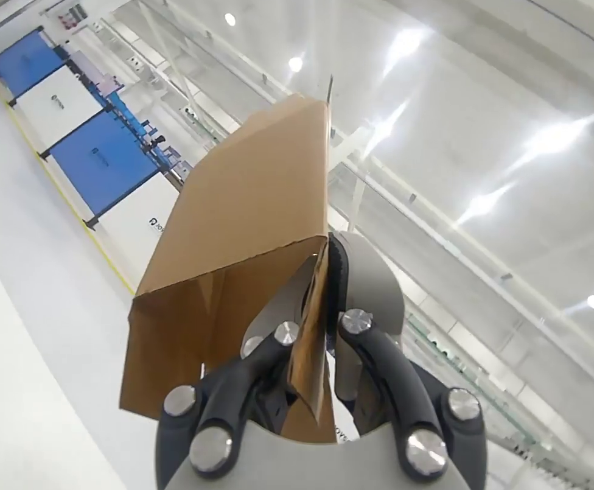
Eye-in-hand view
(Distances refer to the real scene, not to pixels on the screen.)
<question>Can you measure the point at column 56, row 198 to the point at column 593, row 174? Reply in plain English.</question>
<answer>From the point at column 56, row 198 to the point at column 593, row 174 it is 6.37 meters.</answer>
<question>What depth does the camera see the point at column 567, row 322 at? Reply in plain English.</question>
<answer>The z-distance from the camera to the point at column 567, row 322 is 3.80 meters.</answer>
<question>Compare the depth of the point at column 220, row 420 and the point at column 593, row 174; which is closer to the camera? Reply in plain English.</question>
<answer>Measured from the camera, the closer of the point at column 220, row 420 and the point at column 593, row 174 is the point at column 220, row 420.</answer>
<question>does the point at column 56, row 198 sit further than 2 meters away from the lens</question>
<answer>yes</answer>
